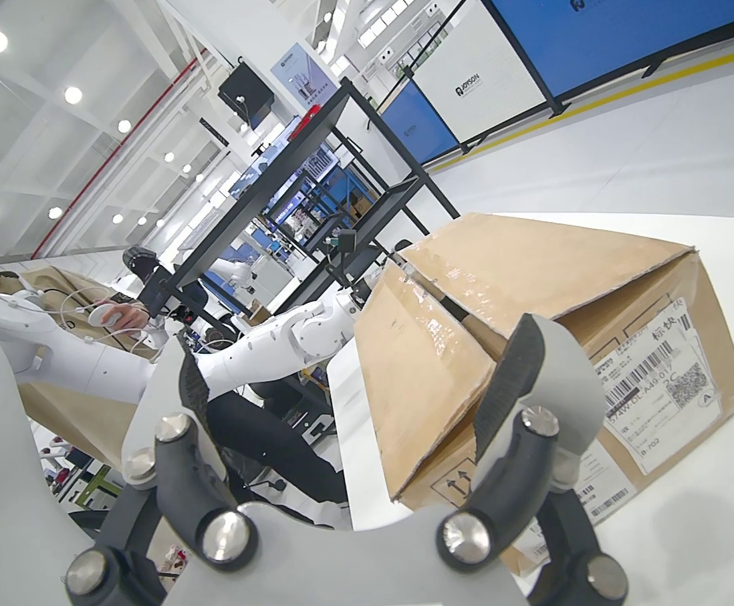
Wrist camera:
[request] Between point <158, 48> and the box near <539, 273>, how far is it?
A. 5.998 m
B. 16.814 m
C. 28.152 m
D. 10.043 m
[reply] A
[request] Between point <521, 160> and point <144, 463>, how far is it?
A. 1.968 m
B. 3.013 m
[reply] B
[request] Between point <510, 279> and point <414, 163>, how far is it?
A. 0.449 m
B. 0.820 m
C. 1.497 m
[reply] B
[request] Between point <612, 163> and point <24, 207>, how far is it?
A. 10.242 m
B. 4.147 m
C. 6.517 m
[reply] C
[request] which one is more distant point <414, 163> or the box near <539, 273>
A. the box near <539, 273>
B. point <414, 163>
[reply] B
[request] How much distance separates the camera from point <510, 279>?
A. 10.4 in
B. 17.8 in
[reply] A
